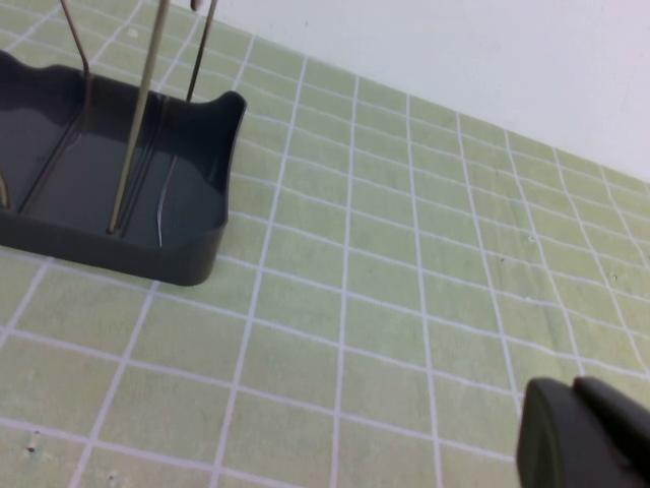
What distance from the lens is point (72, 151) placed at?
39.2 cm

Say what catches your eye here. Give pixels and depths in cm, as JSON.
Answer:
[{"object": "rack tray", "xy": [198, 219], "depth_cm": 38.3}]

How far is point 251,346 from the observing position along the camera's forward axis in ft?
1.054

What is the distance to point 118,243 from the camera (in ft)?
1.034

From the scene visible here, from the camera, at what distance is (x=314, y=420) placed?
0.302m

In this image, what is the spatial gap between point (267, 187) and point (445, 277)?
0.455 feet

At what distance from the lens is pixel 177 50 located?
0.550 meters

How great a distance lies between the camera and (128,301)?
1.037 ft

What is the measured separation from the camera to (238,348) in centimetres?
31.8

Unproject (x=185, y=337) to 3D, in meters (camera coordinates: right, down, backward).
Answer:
(-0.070, 0.040, -0.312)

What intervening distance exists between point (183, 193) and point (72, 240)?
0.316 feet

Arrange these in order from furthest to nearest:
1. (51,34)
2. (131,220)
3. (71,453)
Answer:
(51,34) > (131,220) > (71,453)

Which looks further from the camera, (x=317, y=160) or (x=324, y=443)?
(x=317, y=160)

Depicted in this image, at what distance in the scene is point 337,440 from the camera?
0.297m

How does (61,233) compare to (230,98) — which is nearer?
(61,233)

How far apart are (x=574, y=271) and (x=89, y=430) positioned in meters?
0.377

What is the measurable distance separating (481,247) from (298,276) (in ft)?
0.548

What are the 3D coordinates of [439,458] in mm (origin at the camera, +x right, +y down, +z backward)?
(58, 101, -310)
